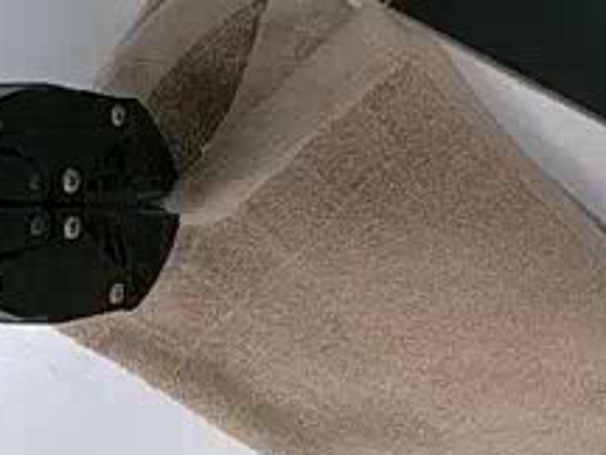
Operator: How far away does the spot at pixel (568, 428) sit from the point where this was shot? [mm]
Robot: 290 millimetres
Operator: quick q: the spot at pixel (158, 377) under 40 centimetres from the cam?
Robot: Yes
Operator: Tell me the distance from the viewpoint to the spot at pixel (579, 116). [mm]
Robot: 217 millimetres
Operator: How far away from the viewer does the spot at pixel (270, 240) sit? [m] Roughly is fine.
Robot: 0.25 metres
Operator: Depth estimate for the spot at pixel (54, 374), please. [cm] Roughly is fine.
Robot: 28 centimetres
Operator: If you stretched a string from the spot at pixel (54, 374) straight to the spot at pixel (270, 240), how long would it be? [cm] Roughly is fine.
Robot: 12 centimetres
